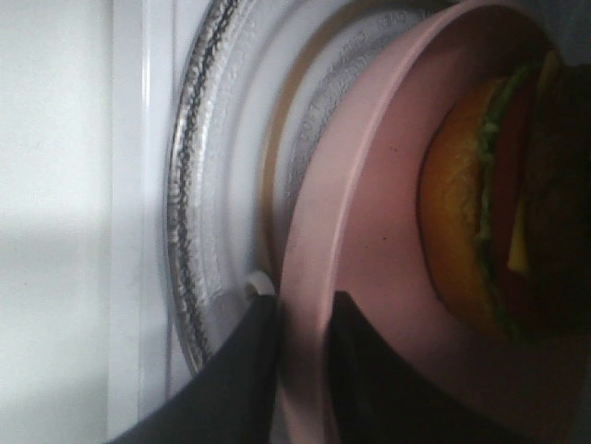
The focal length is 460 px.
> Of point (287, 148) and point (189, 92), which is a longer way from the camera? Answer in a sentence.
I'd go with point (287, 148).
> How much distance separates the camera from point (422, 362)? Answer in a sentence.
The depth is 7.3 inches.
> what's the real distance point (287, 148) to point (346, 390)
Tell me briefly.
Looks like 3.5 inches.
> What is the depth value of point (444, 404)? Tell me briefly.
Looks like 2.8 inches.
